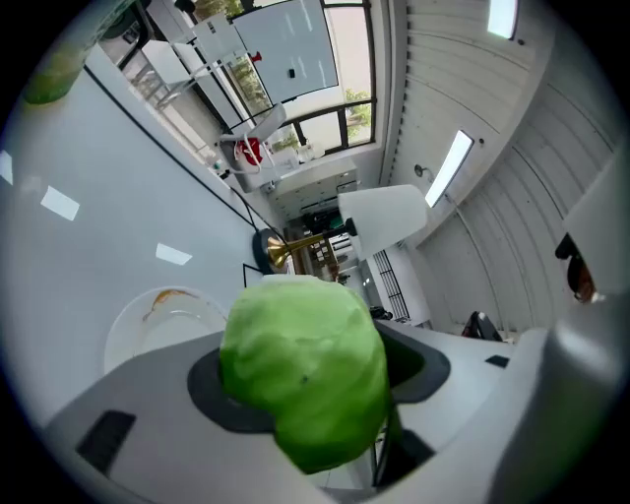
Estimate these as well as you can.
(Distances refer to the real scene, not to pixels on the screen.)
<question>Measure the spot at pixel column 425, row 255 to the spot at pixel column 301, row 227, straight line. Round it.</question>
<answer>~3.1m</answer>
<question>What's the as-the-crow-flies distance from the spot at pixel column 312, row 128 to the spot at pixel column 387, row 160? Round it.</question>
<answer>Straight line: 1.8m.</answer>
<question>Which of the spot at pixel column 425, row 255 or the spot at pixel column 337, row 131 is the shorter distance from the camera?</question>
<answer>The spot at pixel column 337, row 131 is nearer the lens.</answer>
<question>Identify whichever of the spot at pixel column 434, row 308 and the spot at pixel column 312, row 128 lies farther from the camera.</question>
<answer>The spot at pixel column 434, row 308 is farther.</answer>
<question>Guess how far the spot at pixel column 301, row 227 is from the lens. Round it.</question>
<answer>Somewhere near 3.8m.</answer>
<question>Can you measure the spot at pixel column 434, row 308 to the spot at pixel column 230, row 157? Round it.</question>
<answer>roughly 4.3m</answer>
